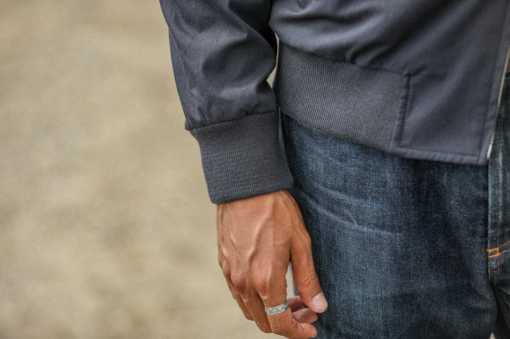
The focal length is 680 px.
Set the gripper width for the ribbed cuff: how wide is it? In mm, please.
90 millimetres
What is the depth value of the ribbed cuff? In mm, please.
717 millimetres
